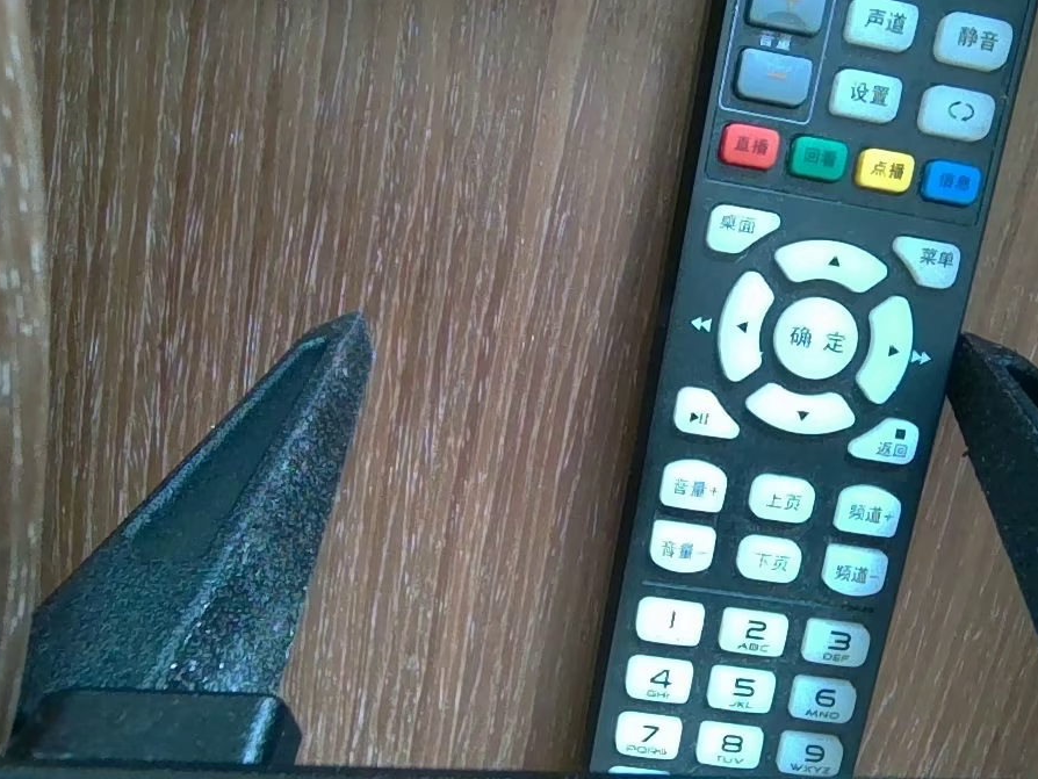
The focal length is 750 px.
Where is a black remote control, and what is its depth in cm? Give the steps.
Pixel: (871, 31)
Endpoints: (663, 330), (945, 379)
Size in pixels = √((945 - 663)² + (379 - 330)²) = 286 px
True size ≈ 4.8 cm
Distance = focal length × true size / size in pixels = 750 × 4.8 / 286 = 12.6 cm
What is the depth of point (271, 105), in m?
0.131
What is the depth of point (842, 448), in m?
0.128
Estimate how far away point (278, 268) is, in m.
0.136
